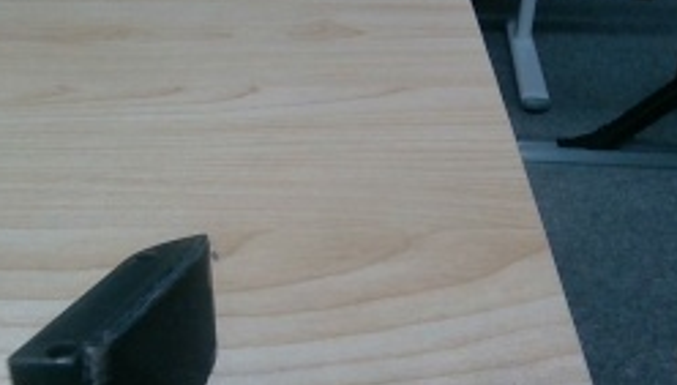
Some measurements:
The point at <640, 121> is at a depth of 1.070 m.
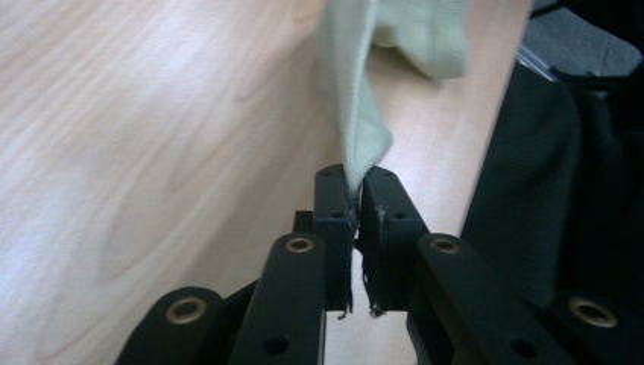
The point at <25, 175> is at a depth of 0.119 m.
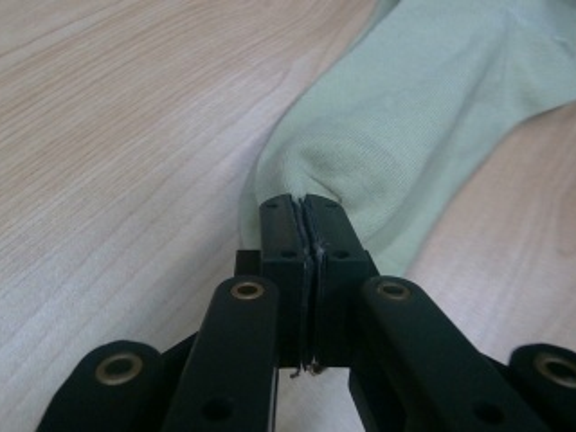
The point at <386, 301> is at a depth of 0.071 m.
